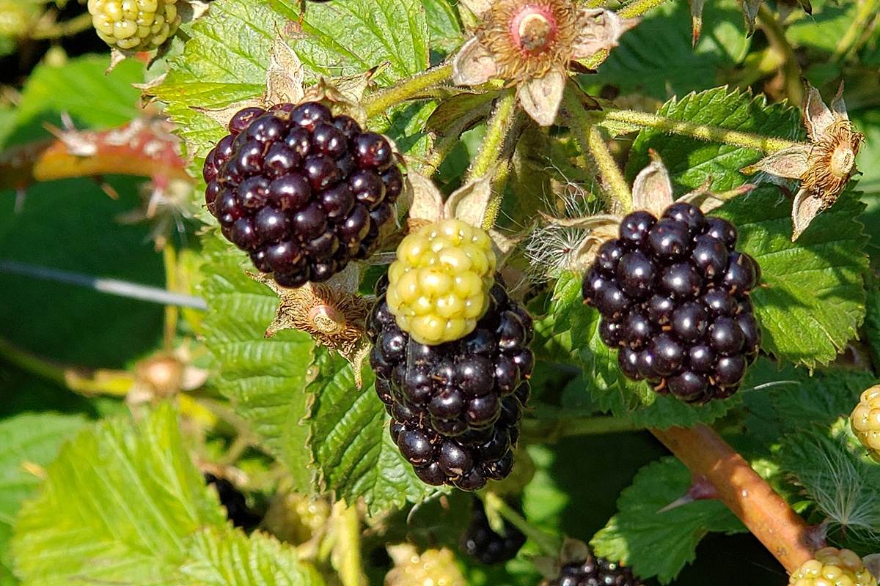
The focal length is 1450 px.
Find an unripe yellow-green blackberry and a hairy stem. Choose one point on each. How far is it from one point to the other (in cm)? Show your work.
Unripe yellow-green blackberry: at (441, 281), depth ≈ 14.1 cm
Hairy stem: at (698, 131), depth ≈ 17.0 cm
Difference in the image plane ≈ 3.5 cm
Depth difference = 17.0 − 14.1 = 2.9 cm
Distance = √(difference in the image plane² + depth difference²) = √(3.5² + 2.9²) = 4.5 cm
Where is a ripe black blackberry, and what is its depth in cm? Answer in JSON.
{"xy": [455, 391], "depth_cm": 14.4}
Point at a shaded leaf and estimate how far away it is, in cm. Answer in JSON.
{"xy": [357, 441], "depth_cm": 19.7}
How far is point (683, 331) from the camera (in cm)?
14.5
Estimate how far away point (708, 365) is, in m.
0.14
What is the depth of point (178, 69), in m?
0.19
